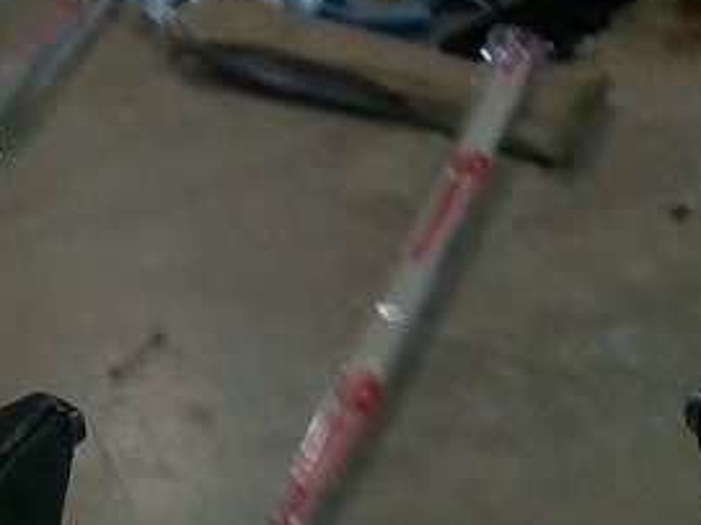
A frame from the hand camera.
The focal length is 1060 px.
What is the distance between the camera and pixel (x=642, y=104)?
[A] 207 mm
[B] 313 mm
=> [B] 313 mm
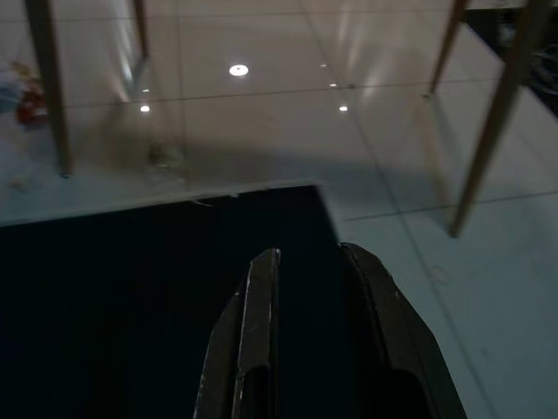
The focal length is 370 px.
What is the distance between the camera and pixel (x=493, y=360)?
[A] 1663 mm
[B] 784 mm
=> [B] 784 mm
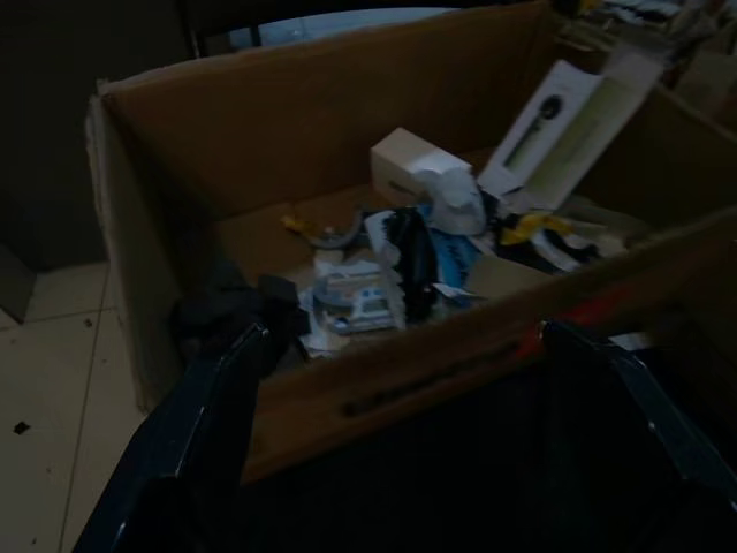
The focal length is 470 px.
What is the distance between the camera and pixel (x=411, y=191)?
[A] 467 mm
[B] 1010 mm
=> [A] 467 mm
